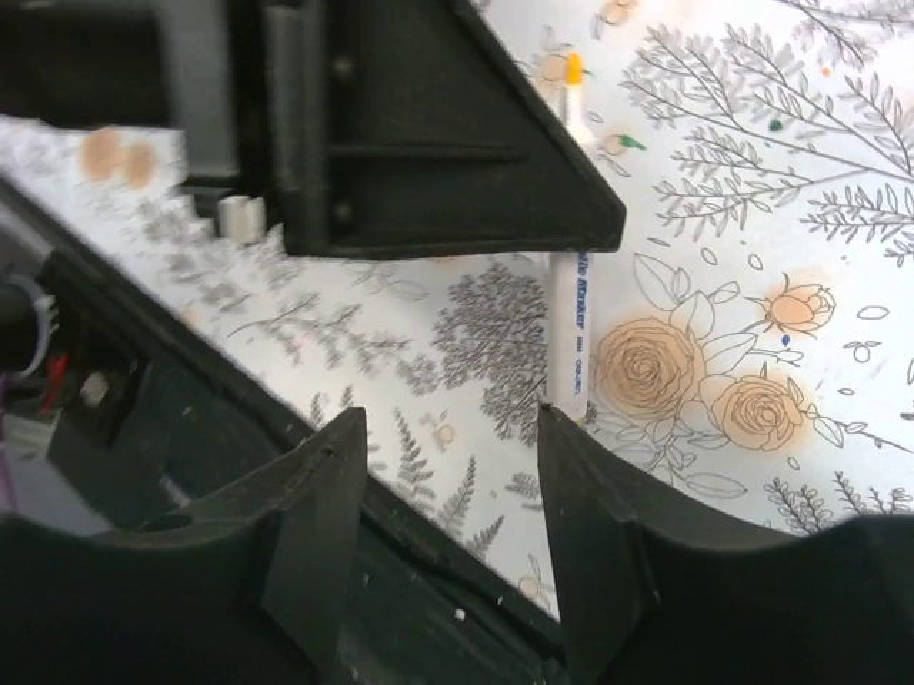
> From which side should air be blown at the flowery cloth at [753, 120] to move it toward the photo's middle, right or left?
right
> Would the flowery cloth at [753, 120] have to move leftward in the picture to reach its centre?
yes
